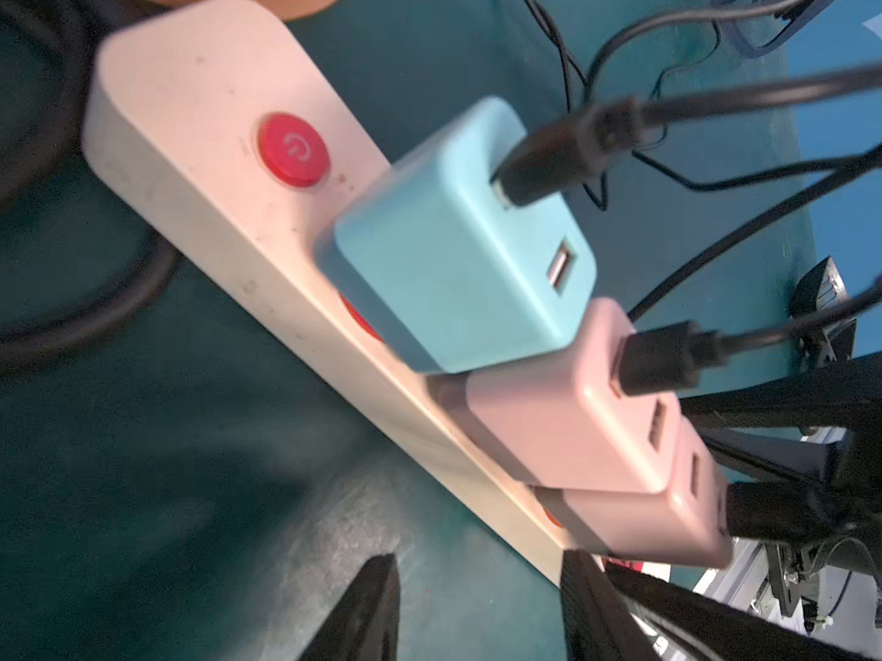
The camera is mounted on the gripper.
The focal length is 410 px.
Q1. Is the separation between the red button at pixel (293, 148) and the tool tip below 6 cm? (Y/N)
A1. N

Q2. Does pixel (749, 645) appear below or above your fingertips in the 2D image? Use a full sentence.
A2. Pixel (749, 645) appears below the fingertips in the 2D image.

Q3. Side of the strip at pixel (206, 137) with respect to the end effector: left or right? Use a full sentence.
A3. In this image, the strip at pixel (206, 137) sits on the gripper's left.

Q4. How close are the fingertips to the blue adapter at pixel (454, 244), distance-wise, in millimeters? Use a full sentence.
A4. The blue adapter at pixel (454, 244) is located 66 mm from the end effector's fingertips.

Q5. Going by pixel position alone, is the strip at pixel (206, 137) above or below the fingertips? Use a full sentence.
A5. The strip at pixel (206, 137) appears above the fingertips in the picture.

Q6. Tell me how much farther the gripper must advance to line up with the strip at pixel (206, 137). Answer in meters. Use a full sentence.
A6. Moving straight along its axis, the tool tip reaches the level of the strip at pixel (206, 137) after 0.026 m.

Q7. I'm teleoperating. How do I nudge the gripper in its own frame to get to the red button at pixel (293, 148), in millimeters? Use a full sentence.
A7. The TCP reaches the red button at pixel (293, 148) after a tool-frame translation of 42 mm to the left, 78 mm up and 35 mm forward.

